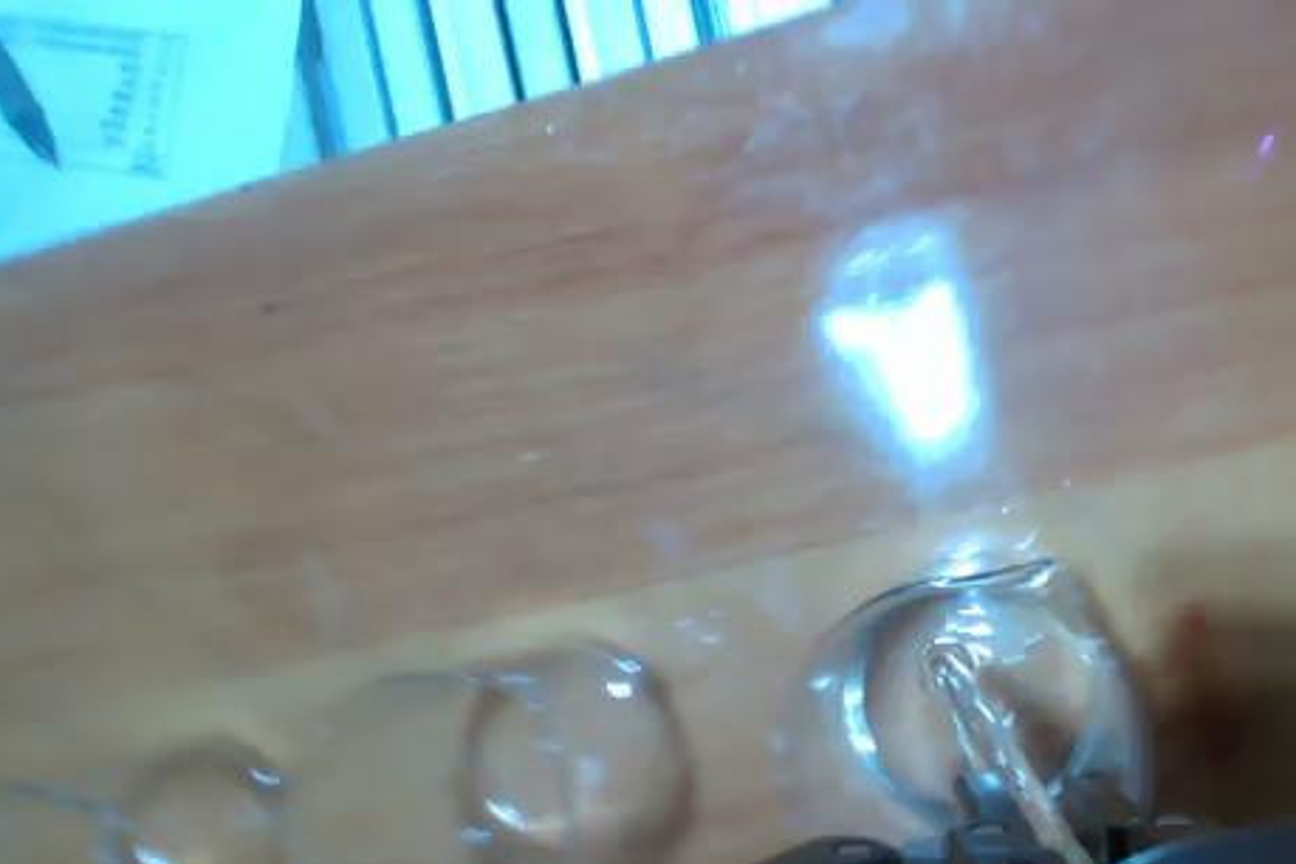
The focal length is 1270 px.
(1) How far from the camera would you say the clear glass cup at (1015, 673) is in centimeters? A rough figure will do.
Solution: 40 centimetres
